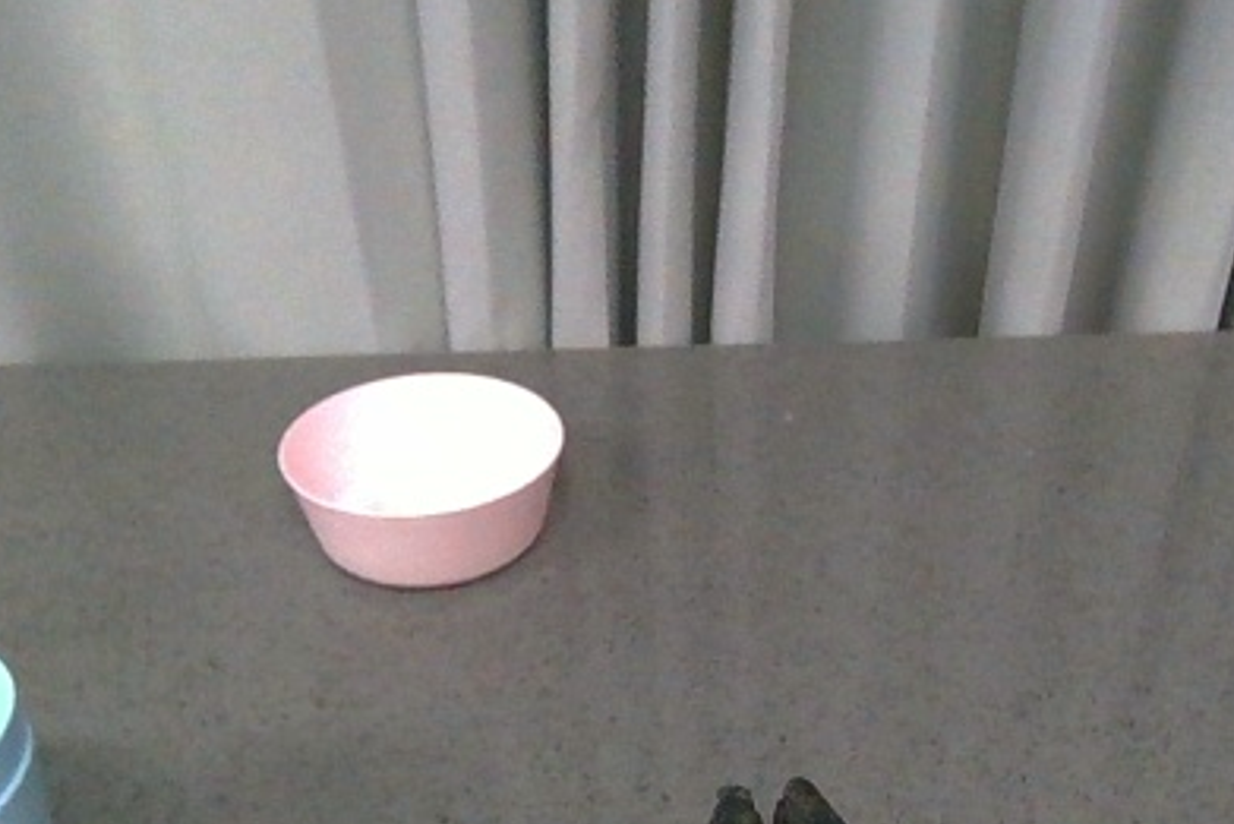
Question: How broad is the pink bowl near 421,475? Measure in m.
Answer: 0.113 m

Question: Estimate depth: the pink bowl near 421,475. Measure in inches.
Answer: 22.9 in

